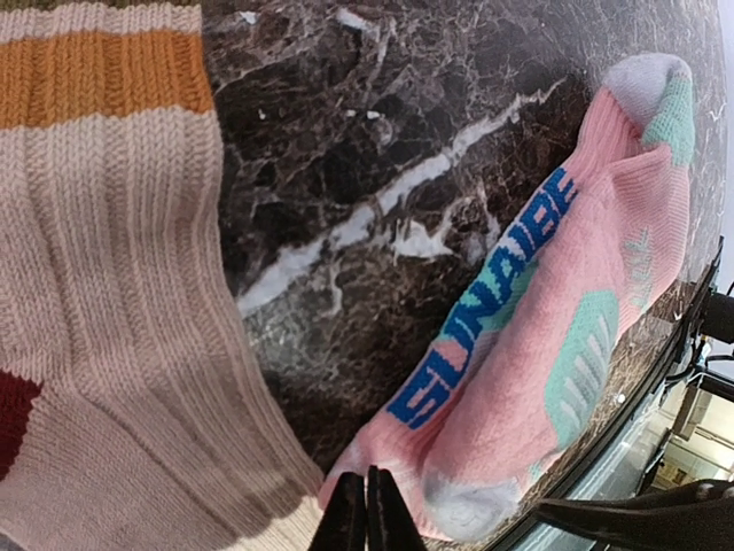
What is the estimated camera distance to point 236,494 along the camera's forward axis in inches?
3.35

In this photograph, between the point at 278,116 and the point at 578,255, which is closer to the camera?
the point at 278,116

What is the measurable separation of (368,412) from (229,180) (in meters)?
0.07

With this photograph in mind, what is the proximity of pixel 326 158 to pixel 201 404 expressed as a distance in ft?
0.19

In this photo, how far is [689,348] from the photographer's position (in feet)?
1.24

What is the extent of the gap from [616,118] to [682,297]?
331mm

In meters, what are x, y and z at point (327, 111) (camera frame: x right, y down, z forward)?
(-0.006, -0.034, 0.076)

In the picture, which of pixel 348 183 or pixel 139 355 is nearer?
pixel 139 355

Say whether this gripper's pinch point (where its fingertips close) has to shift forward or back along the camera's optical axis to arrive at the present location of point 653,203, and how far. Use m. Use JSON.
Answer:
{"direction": "forward", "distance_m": 0.022}

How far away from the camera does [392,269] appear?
0.10 m

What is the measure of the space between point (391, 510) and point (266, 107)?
0.275 feet

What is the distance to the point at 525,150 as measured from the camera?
0.11 metres

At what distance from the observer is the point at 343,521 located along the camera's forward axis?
0.07m

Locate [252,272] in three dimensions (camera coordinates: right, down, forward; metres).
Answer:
(-0.021, -0.001, 0.077)

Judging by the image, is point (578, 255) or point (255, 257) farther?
point (578, 255)

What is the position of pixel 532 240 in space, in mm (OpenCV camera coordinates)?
(53, -11, 110)

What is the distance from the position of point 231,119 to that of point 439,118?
0.05 metres

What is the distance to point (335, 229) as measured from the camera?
0.09 meters

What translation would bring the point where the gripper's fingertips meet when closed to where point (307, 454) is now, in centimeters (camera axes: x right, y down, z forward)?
(-1.6, -0.7, 0.5)

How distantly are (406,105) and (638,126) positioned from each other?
0.10 metres

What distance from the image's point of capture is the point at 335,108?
7.7 centimetres

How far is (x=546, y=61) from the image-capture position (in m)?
0.11

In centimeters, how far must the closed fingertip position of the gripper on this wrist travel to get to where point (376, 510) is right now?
2.1

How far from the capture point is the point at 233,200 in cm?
7.1

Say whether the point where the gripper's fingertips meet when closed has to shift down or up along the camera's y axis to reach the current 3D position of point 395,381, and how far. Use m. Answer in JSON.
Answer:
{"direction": "up", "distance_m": 0.025}
